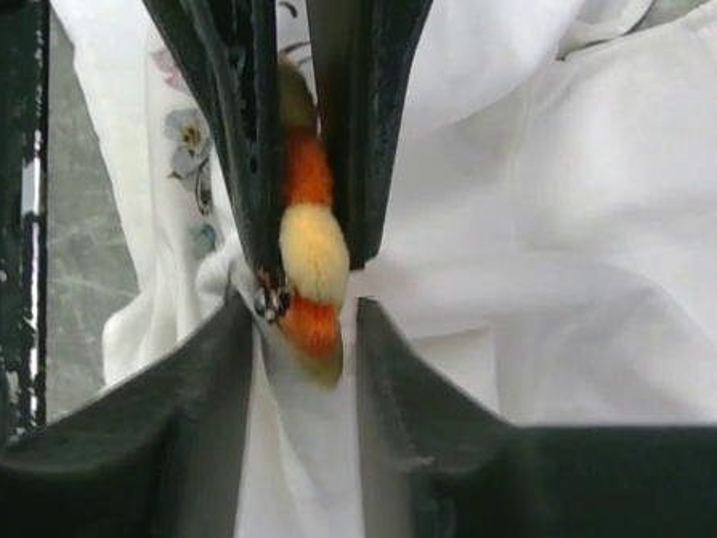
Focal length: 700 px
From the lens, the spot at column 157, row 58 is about 32.0 cm away.
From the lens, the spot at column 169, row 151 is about 30.1 cm away.
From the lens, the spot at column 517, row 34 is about 29.2 cm away.
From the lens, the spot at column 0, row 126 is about 36.6 cm away.
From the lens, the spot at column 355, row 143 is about 11.4 cm away.
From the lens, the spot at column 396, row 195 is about 29.6 cm away.
